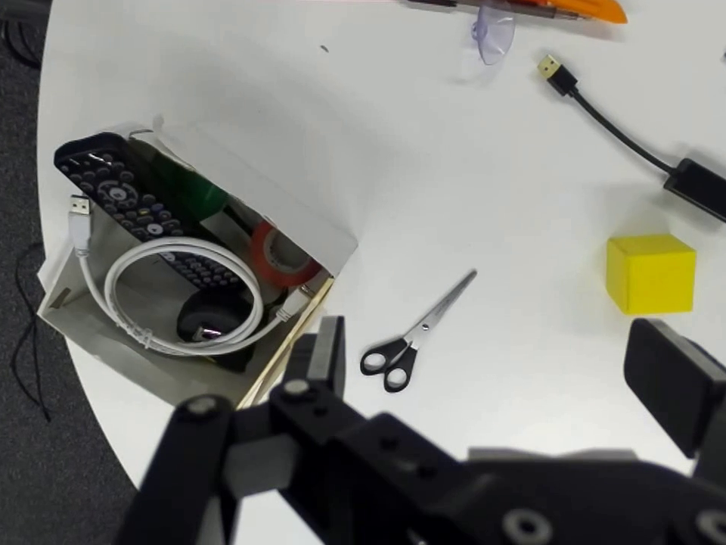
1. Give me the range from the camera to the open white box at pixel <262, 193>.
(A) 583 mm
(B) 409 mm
B
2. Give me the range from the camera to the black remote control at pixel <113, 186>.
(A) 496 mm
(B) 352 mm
B
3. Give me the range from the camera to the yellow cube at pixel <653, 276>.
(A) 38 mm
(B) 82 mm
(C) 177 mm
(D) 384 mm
D
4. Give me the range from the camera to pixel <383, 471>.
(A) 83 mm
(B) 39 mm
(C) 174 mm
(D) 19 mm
A
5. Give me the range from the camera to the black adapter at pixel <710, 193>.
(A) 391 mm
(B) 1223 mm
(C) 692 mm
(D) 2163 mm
A
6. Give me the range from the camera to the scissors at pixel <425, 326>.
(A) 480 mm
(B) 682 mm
A
